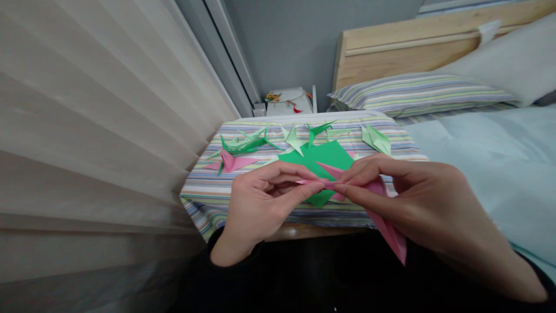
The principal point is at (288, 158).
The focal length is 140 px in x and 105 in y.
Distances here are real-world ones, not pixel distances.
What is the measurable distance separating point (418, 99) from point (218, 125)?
0.835m

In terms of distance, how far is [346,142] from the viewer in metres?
0.332

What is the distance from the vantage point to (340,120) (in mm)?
403

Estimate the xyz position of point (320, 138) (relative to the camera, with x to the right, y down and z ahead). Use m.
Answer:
(0.081, -0.068, 0.353)

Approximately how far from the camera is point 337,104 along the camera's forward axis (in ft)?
3.072

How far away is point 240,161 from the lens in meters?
0.313

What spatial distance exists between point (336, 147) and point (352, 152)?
0.036m

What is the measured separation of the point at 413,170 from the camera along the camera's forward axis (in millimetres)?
109

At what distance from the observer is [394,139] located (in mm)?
312

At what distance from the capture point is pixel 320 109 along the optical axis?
1223 millimetres

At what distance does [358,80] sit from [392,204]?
42.19 inches

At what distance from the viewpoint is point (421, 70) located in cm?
84.7

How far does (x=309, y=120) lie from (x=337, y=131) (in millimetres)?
120

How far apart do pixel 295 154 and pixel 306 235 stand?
341 mm

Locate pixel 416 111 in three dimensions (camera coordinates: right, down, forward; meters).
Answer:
(0.586, -0.286, 0.633)

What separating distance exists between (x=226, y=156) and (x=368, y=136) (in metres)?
0.325

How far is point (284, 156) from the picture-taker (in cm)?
31.3

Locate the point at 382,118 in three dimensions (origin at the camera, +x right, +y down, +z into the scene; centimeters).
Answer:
(25.7, -14.4, 37.5)
